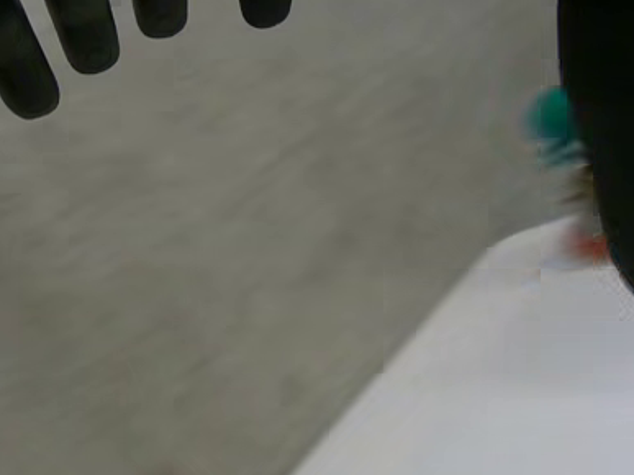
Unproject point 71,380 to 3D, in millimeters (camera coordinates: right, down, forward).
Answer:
(-243, 142, 619)

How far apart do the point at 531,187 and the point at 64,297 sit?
0.798 metres

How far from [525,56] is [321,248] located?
0.626m

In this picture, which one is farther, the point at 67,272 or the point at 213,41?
the point at 213,41

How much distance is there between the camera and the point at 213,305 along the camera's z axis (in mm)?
727

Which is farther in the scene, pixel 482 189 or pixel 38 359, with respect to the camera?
pixel 482 189

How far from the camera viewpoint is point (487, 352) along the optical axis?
69.9 cm

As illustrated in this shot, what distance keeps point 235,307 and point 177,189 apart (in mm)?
152

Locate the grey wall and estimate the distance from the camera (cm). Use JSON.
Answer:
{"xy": [0, 389], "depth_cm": 58.2}

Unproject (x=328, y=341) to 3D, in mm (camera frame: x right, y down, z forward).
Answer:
(14, 130, 803)

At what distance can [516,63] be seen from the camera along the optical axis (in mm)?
1181

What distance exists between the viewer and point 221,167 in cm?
77.8

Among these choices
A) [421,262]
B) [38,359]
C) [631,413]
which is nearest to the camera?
[631,413]

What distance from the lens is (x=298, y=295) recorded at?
0.795 meters

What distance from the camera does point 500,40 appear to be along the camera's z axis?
1168mm

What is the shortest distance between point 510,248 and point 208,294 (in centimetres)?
46.4

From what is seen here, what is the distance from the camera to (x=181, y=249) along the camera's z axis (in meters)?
0.720

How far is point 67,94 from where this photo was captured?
2.261 feet
